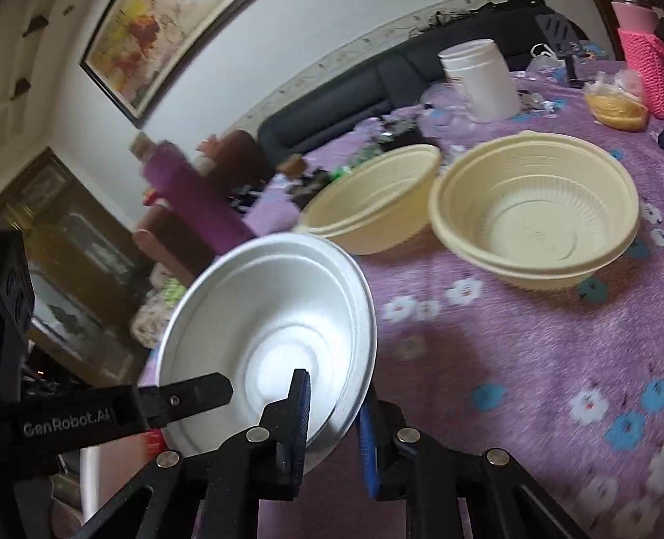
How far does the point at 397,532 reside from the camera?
0.101 meters

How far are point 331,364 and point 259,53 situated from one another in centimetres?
184.4

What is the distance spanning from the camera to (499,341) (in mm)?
148

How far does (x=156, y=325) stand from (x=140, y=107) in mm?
1720

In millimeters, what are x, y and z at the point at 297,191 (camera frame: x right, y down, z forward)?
(-42, -96, 353)

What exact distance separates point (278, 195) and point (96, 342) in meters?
2.951

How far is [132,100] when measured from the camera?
1.641 metres

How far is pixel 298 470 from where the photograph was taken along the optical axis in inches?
2.52

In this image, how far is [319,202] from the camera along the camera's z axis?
308mm

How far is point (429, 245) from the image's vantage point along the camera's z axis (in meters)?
0.234

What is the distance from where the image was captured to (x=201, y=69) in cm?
145.6

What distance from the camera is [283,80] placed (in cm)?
147.2

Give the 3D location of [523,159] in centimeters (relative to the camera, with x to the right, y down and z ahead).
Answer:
(15.2, -9.3, 18.9)

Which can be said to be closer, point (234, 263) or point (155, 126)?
point (234, 263)

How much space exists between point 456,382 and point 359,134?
53.3 centimetres

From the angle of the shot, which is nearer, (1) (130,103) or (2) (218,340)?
(2) (218,340)

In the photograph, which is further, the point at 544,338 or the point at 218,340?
the point at 218,340

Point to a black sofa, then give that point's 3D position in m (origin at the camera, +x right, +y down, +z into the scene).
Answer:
[356,98], at (0.120, -0.823, 1.246)
